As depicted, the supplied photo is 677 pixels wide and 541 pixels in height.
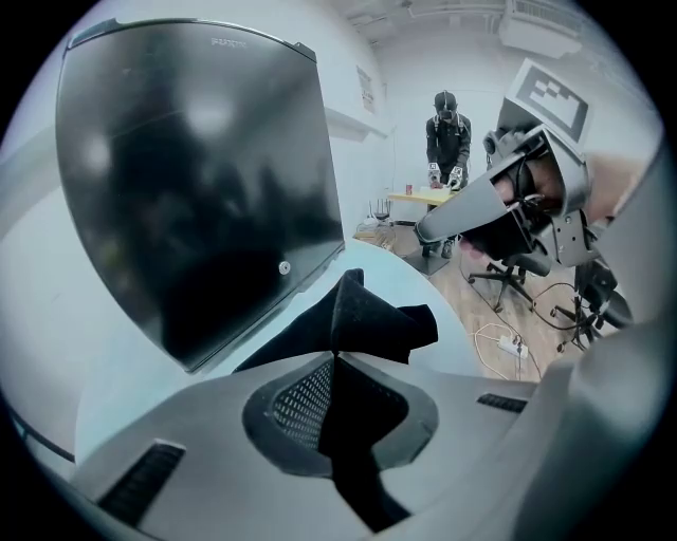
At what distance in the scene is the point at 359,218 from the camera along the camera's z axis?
186.8 cm

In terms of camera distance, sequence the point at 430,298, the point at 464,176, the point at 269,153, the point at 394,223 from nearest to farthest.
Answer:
the point at 269,153, the point at 430,298, the point at 464,176, the point at 394,223

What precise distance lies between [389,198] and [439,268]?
2.928 ft

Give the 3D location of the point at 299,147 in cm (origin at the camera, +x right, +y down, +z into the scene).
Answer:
(-6.2, -20.1, 21.9)

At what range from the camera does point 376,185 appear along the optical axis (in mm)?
2048

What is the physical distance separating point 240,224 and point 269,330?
168 mm

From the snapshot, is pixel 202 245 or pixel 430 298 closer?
pixel 202 245

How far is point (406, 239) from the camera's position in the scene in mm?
2199

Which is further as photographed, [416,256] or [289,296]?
[416,256]

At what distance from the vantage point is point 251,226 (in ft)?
0.620

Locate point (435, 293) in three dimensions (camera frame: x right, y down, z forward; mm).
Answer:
(174, 41, 257)

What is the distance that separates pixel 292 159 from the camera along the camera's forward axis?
0.214m

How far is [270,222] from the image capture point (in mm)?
211

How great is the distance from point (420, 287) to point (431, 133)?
5.352ft

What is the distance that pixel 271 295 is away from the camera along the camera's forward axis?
0.237 metres

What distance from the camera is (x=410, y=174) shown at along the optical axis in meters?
2.120

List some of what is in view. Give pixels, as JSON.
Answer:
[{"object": "bag", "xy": [370, 316]}]

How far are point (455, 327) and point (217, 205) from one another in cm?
34.8
